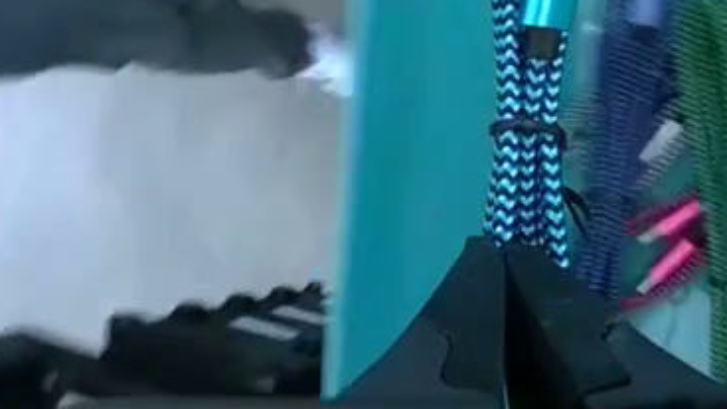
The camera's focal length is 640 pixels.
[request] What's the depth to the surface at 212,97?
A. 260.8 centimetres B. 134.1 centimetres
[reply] B
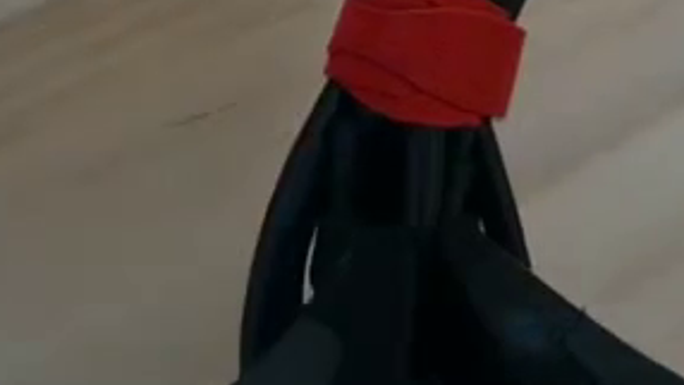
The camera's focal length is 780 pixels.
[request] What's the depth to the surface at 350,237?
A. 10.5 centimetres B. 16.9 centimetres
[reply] A
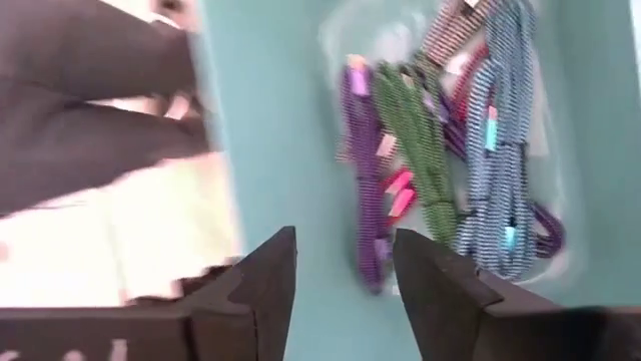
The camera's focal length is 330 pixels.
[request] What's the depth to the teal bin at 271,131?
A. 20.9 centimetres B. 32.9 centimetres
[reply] A
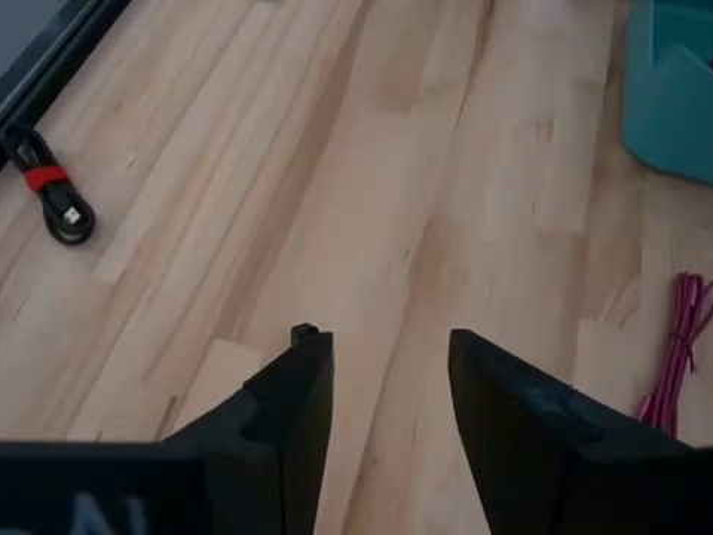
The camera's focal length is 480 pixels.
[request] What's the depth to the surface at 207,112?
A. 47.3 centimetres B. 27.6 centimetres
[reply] A
